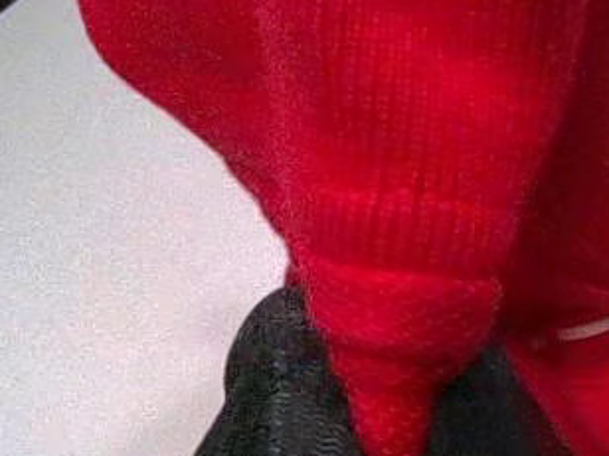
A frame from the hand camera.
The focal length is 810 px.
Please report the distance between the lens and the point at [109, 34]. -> roughly 9.8 centimeters
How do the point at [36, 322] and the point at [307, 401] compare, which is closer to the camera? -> the point at [307, 401]
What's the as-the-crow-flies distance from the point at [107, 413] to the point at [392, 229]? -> roughly 24.0 centimeters
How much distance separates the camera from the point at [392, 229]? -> roughly 6.1 centimeters
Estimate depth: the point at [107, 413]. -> roughly 28.0 centimeters
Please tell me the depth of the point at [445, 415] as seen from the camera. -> roughly 6.5 centimeters
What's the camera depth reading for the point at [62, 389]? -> roughly 30.3 centimeters
